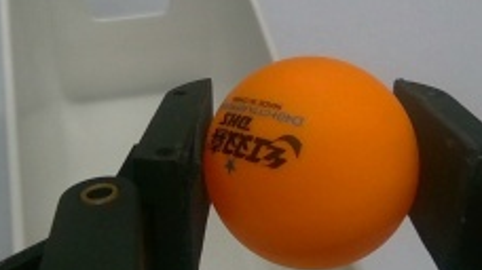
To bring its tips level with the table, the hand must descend 142 millimeters.
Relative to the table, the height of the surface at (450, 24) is 0 millimeters.
